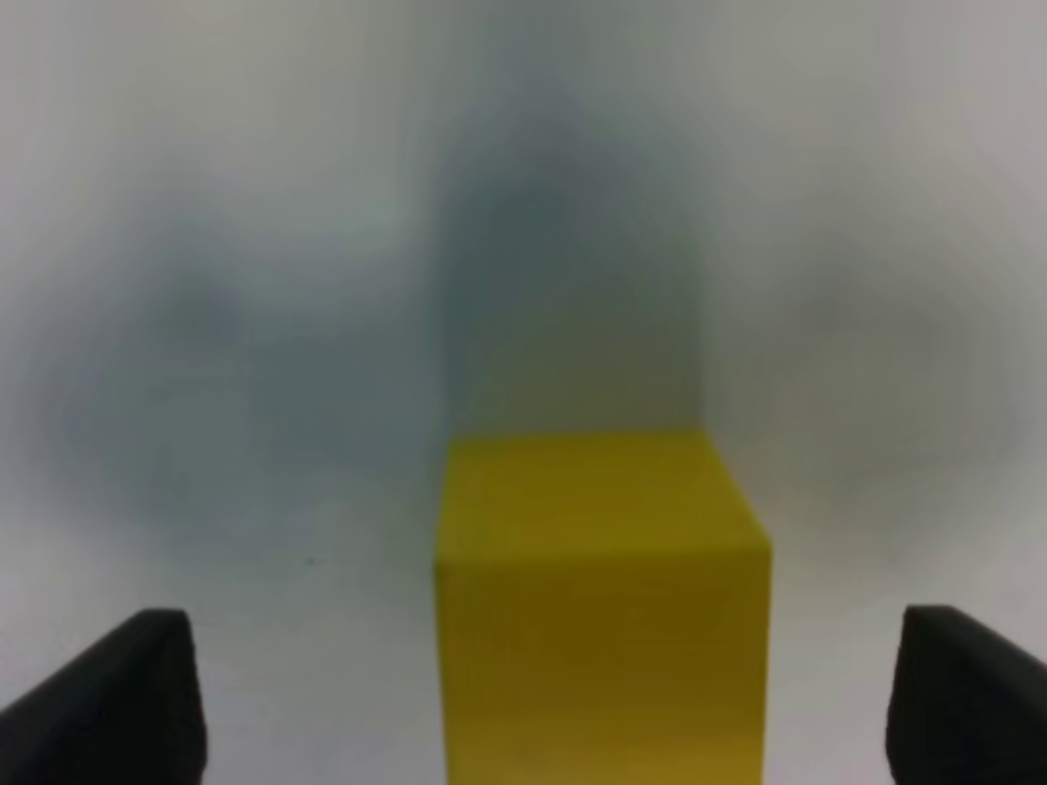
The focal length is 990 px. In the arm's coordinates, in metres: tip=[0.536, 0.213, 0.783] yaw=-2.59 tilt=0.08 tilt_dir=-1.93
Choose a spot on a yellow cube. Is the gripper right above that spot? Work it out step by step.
Yellow cube: at (604, 607)
Going straight down, the gripper lands at: (559, 640)
Gap right in the picture ~ 0.004 m
Gap up in the picture ~ 0.009 m
Picture right, in the arm's axes = (cos(yaw), sin(yaw)) = (cos(-2.59), sin(-2.59)) = (-0.852, -0.524)
Picture up, in the arm's axes = (-sin(yaw), cos(yaw)) = (0.524, -0.852)
Move = gap right * picture right + gap up * picture up = 0.004 * (-0.852, -0.524) + 0.009 * (0.524, -0.852) = (0.001, -0.010) m
New position = tip + move = (0.536, 0.213) + (0.001, -0.010) = (0.537, 0.203) m
Length of the move = sqrt(0.001**2 + (-0.010)**2) = 0.010 m
Lined up (within 0.02 m)? 0.010 < 0.02, so yes
